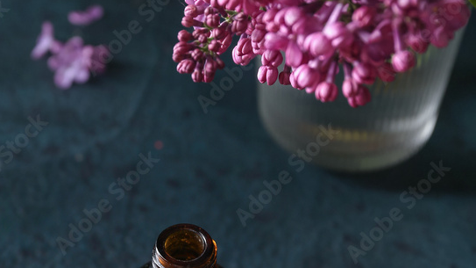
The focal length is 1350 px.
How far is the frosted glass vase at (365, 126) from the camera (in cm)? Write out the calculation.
Edge pixels: (257, 107), (458, 52)
Actual size ~ 6.9 cm
Size in pixels = sqrt((458 - 257)**2 + (107 - 52)**2) = 208 px
Distance from the camera = focal length * actual size / size in pixels = 1350 * 6.9 / 208 = 44.8 cm
